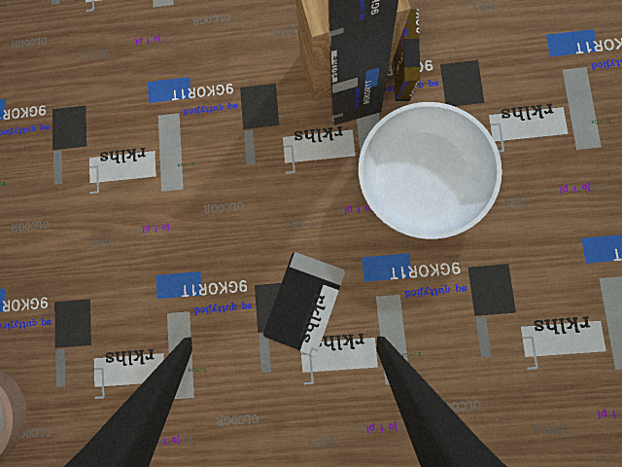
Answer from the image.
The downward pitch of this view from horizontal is 84°.
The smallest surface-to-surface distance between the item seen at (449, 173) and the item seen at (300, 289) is 6 cm.
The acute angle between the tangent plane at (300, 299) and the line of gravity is 90°.
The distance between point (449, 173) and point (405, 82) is 9 cm.
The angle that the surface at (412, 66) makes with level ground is 0°.
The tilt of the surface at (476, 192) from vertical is 44°.
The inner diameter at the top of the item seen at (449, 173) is 12 cm.
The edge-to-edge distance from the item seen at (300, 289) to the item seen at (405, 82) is 17 cm.
